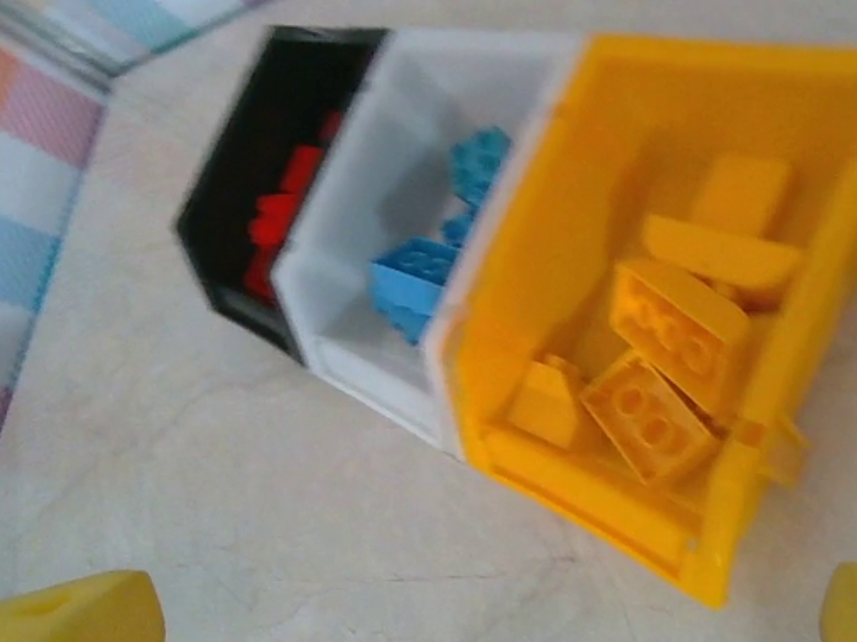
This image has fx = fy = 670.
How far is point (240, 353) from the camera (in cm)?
46.3
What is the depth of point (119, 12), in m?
0.683
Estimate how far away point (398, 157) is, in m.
0.355
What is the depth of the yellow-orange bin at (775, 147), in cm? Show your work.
True size ≈ 18.1 cm
Edges: (570, 518), (789, 46)
Apparent size = √((789 − 570)² + (518 − 46)²) = 520 px
Distance from the camera = focal length × true size ÷ apparent size = 670 × 18.1 ÷ 520 = 23.3 cm
